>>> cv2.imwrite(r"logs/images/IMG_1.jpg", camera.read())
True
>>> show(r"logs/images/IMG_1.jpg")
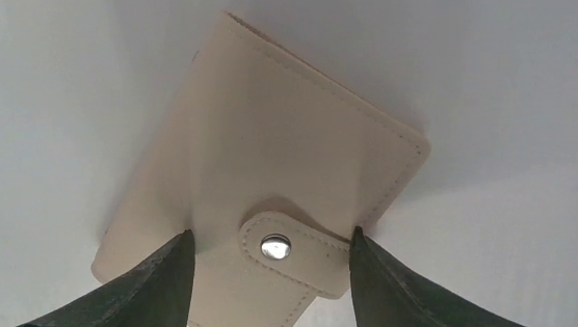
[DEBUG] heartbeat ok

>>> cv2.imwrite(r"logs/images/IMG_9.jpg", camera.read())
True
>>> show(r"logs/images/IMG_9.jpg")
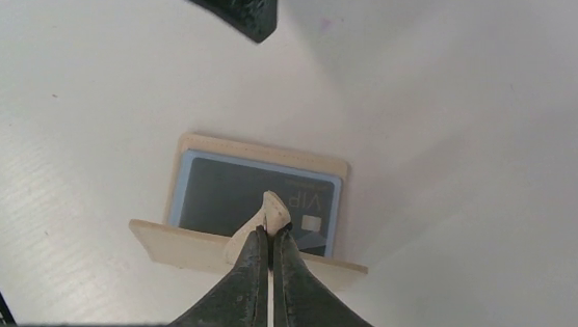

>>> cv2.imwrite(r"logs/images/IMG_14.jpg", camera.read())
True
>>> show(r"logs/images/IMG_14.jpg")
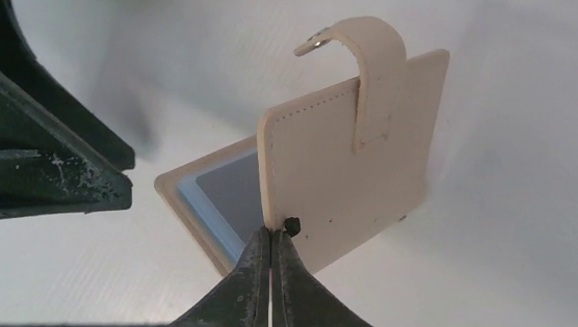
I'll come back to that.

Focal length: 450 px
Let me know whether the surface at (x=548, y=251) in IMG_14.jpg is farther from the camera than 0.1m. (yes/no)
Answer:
Yes.
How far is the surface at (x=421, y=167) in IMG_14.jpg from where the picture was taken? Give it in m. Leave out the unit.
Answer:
0.191
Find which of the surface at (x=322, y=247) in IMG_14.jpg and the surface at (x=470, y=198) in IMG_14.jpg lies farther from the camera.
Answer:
surface at (x=470, y=198) in IMG_14.jpg
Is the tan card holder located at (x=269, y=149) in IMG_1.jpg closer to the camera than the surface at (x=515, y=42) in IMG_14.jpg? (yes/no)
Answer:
Yes.
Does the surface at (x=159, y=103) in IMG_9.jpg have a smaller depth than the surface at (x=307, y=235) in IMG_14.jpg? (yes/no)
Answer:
No.
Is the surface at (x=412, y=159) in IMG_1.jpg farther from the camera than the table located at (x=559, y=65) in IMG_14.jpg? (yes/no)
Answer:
No.
